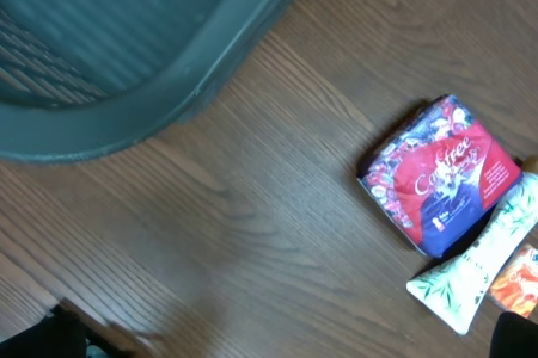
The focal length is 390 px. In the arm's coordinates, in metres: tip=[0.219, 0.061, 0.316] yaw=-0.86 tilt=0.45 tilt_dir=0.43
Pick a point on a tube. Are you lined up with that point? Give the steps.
Tube: at (451, 286)
Going straight down, the gripper lands at: (239, 220)
Gap right in the picture ≈ 0.219 m
Gap up in the picture ≈ -0.064 m
Picture right, in the arm's axes = (cos(yaw), sin(yaw)) = (cos(-0.86), sin(-0.86)) = (0.652, -0.758)
Picture up, in the arm's axes = (-sin(yaw), cos(yaw)) = (0.758, 0.652)
Move = gap right * picture right + gap up * picture up = 0.219 * (0.652, -0.758) + (-0.064) * (0.758, 0.652) = (0.094, -0.208) m
Goal = tip + move = (0.219, 0.061) + (0.094, -0.208) = (0.313, -0.147) m
Distance to move = sqrt(0.094^2 + (-0.208)^2) = 0.228 m
Lined up (within 0.02 m)? 0.228 >= 0.02, so no
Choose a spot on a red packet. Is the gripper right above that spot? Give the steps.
Red packet: at (520, 285)
Going straight down, the gripper lands at: (239, 220)
Gap right in the picture ≈ 0.308 m
Gap up in the picture ≈ -0.068 m
Picture right, in the arm's axes = (cos(yaw), sin(yaw)) = (cos(-0.86), sin(-0.86)) = (0.652, -0.758)
Picture up, in the arm's axes = (-sin(yaw), cos(yaw)) = (0.758, 0.652)
Move = gap right * picture right + gap up * picture up = 0.308 * (0.652, -0.758) + (-0.068) * (0.758, 0.652) = (0.149, -0.278) m
Goal = tip + move = (0.219, 0.061) + (0.149, -0.278) = (0.368, -0.217) m
Distance to move = sqrt(0.149^2 + (-0.278)^2) = 0.315 m
Lined up (within 0.02 m)? 0.315 >= 0.02, so no
